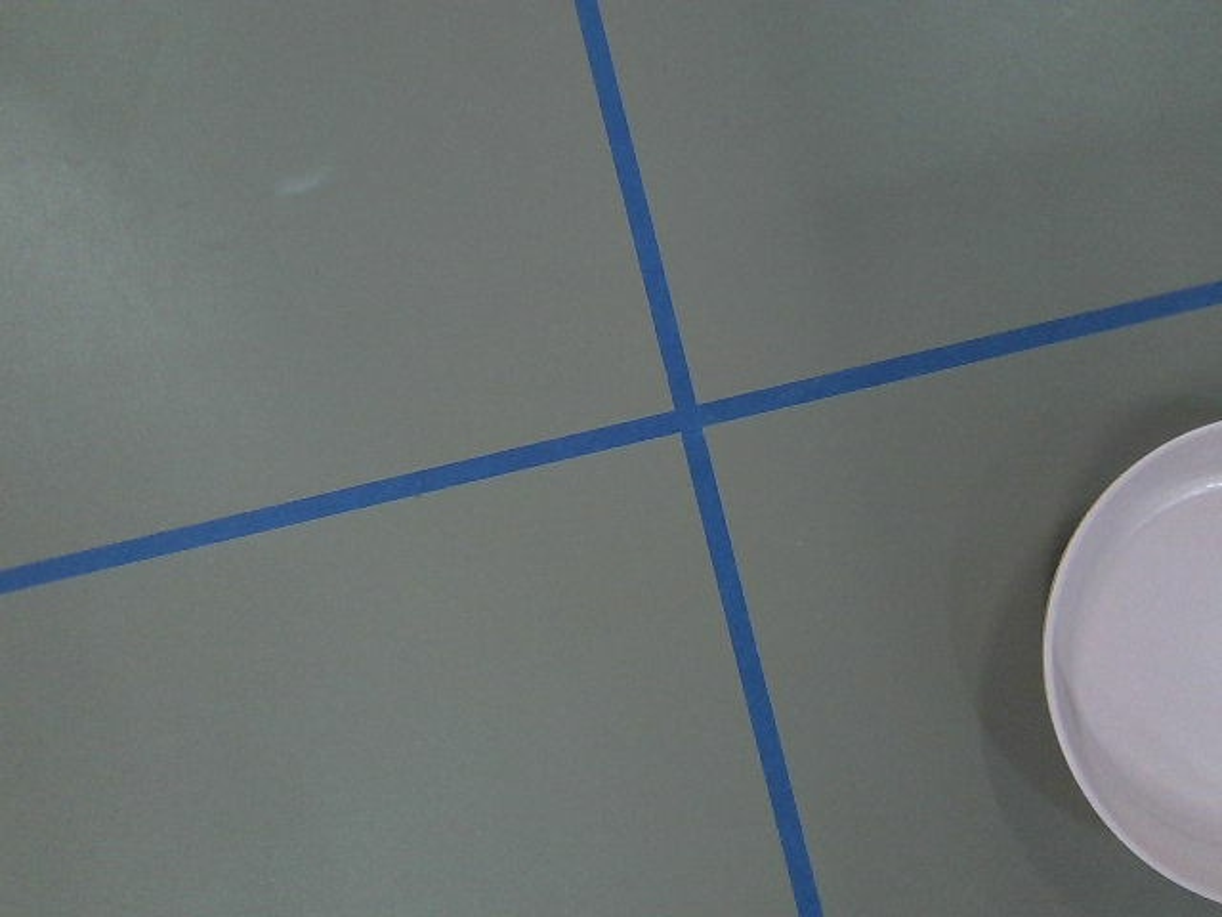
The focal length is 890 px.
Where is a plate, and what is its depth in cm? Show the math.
Pixel: (1135, 602)
Edge pixels: (1133, 467), (1133, 851)
Span in the image = 851 − 467 = 384 px
Actual span ≈ 15.3 cm
Distance = focal length × actual span ÷ span in the image = 890 × 15.3 ÷ 384 = 35.5 cm
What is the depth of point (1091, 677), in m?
0.37
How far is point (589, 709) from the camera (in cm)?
38.4
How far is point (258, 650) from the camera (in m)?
0.39
